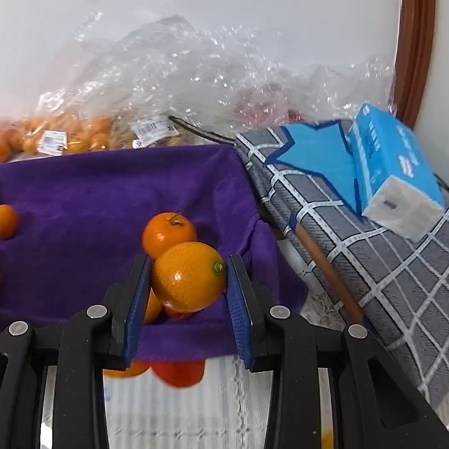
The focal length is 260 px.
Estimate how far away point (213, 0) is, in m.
0.32
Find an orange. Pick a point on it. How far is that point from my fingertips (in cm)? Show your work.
Where the fingertips would meet: at (190, 268), depth ≈ 12.9 cm
Orange: at (189, 275), depth ≈ 10.4 cm
Forward = object depth - fingertip depth = 10.4 - 12.9 = -2.5 cm
Right of the fingertips ≈ -0.1 cm
Down from the fingertips ≈ -0.4 cm
Distance = √(forward² + right² + down²) = √((-2.5)² + (-0.1)² + (-0.4)²) = 2.5 cm
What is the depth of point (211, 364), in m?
0.15
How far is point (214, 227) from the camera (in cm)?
23.7
